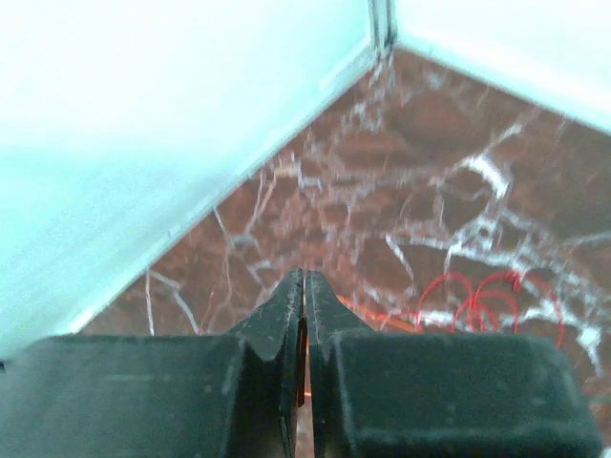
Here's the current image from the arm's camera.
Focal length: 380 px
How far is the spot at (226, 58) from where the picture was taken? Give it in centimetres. About 44.6 cm from the camera.
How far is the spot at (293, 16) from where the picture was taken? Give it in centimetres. About 47.5 cm from the camera.
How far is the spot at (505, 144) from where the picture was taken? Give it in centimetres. About 43.5 cm from the camera.
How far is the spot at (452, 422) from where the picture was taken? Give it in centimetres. About 2.9 cm from the camera.
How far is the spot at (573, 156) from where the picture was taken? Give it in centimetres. About 40.9 cm from the camera.
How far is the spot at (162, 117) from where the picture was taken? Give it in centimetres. About 43.3 cm from the camera.
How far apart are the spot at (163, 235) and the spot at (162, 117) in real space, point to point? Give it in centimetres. Looks like 15.4 cm.
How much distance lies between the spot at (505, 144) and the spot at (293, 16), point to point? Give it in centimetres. approx 30.6 cm
